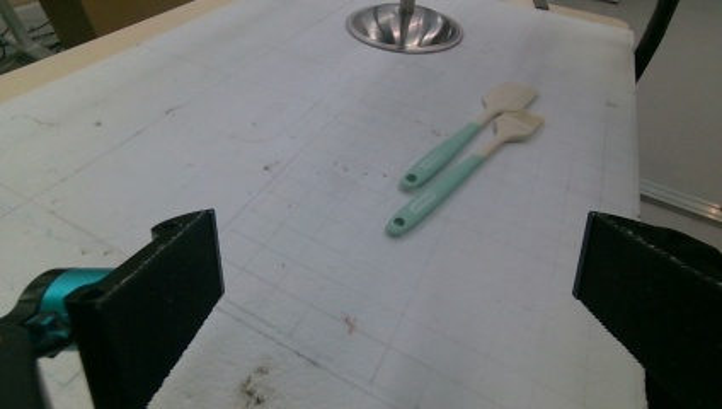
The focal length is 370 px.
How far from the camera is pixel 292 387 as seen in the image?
17.4 centimetres

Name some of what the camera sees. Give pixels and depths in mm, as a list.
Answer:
- steel utensil stand [406, 28]: 458 mm
- pastry brush [452, 183]: 271 mm
- cream spatula [457, 145]: 304 mm

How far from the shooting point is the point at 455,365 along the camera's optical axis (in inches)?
7.33

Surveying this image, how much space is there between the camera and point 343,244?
0.234m

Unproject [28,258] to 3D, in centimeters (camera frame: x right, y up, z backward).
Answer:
(-19.5, -3.1, -21.4)

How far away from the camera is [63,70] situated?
362mm

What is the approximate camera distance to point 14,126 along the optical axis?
0.971 feet

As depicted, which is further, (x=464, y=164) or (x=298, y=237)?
(x=464, y=164)

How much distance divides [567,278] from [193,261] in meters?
0.221

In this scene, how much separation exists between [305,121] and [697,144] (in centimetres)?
126.7

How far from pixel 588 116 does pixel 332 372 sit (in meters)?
0.334

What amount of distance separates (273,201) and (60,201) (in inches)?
5.53

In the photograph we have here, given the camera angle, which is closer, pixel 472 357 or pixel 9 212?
pixel 472 357

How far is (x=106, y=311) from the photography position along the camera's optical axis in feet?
0.186

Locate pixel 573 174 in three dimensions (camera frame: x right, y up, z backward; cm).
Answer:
(16.9, 2.4, -29.3)

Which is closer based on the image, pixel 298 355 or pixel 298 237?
pixel 298 355

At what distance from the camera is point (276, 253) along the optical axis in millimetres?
227

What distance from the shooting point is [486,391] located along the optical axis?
17.8 cm
